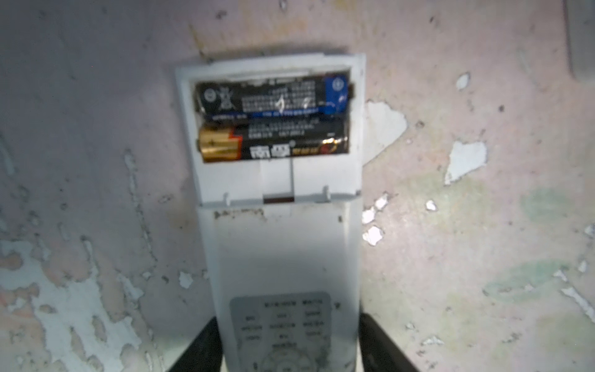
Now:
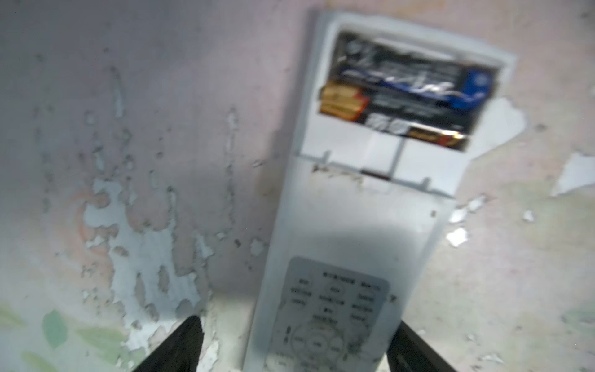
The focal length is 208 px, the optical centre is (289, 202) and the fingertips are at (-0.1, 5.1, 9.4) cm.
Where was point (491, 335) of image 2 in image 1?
[426, 320]
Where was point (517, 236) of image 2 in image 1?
[425, 226]
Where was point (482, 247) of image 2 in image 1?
[397, 241]
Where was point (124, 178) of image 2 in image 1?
[32, 235]
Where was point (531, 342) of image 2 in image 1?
[463, 319]
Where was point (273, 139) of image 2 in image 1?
[176, 173]
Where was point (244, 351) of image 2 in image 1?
out of view
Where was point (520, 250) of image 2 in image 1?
[431, 238]
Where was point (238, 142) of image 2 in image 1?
[140, 181]
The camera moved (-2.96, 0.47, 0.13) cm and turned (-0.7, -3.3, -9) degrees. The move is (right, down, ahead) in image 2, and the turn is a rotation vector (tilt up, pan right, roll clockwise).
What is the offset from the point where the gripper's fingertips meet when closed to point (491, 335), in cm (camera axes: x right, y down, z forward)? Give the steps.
Same point in image 1: (426, 320)
Lens distortion: small
Corrected for the turn = (426, 320) rotated by (0.7, 3.3, 9) degrees = (422, 343)
Shift in x = 422 - 491 = -69 px
Pixels from centre = 422 - 289 = 133 px
Depth = (focal length · move right - pixels from centre · move ahead) / shift = (208 · (-2.96) - 133 · 0.13) / (-69) = (-615.68 - 17.29) / (-69) = -632.97 / (-69) = 9.2 cm
Right of the camera ≈ 9.0 cm
Down from the camera ≈ 5.4 cm
From the fingertips = (right, down, depth) - fingertips = (9.0, 5.4, 9.2) - (-0.1, 5.1, 9.4) = (9.1, 0.3, -0.2) cm
Would the fingertips close on that exact spot? no
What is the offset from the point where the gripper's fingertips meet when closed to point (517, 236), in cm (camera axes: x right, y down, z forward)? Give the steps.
Same point in image 1: (425, 226)
Lens distortion: small
Corrected for the turn = (425, 226) rotated by (0.7, 3.3, 9) degrees = (437, 247)
Shift in x = 437 - 517 = -80 px
Pixels from centre = 437 - 289 = 148 px
Depth = (focal length · move right - pixels from centre · move ahead) / shift = (208 · (-2.96) - 148 · 0.13) / (-80) = (-615.68 - 19.24) / (-80) = -634.92 / (-80) = 7.9 cm
Right of the camera = (x - centre x) · depth / focal length = (517 - 289) · 7.9 / 208 = 8.7 cm
Down from the camera = (y - centre y) · depth / focal length = (236 - 202) · 7.9 / 208 = 1.3 cm
From the fingertips = (right, down, depth) - fingertips = (8.7, 1.3, 7.9) - (-0.1, 5.1, 9.4) = (8.8, -3.8, -1.5) cm
Would the fingertips close on that exact spot? no
